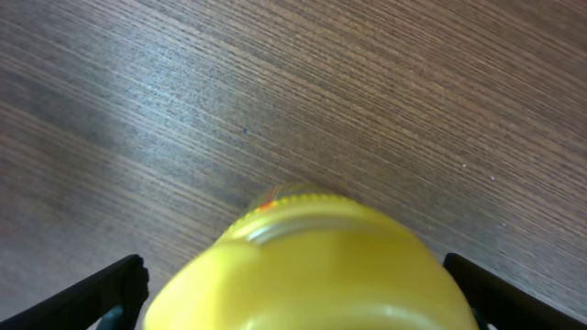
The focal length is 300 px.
Question: Find the depth of pixel x=435, y=234. In cm, please. No need to be exact.
Answer: about 14 centimeters

Question: Find the depth of pixel x=127, y=306. In cm, please. No need to be exact.
Answer: about 8 centimeters

Question: Find the depth of pixel x=26, y=258. In cm, please. No need to be exact.
Answer: about 14 centimeters

Question: Find the depth of pixel x=40, y=162. In cm, please. No need to be exact.
Answer: about 14 centimeters

Question: Find the depth of pixel x=563, y=228. In cm, please. No need to be exact.
Answer: about 14 centimeters

Question: Find the depth of pixel x=78, y=188. In cm, please. No need to be exact.
Answer: about 14 centimeters

